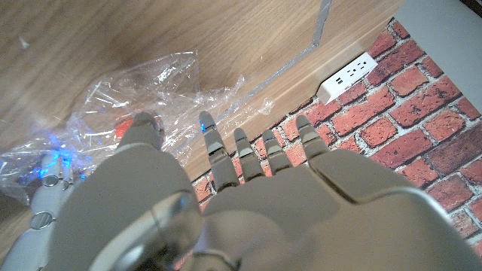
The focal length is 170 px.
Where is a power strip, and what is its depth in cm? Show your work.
Location: (350, 74)
Opposite edges: (340, 70), (352, 86)
Span in pixels = sqrt((352 - 340)^2 + (86 - 70)^2) = 20 px
Actual span: about 5.2 cm
Distance from the camera = focal length * actual span / span in pixels = 170 * 5.2 / 20 = 44.2 cm
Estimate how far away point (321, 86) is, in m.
0.46
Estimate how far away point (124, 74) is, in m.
0.14
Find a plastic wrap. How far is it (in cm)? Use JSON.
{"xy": [153, 87], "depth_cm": 15.6}
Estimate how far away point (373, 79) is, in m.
0.51
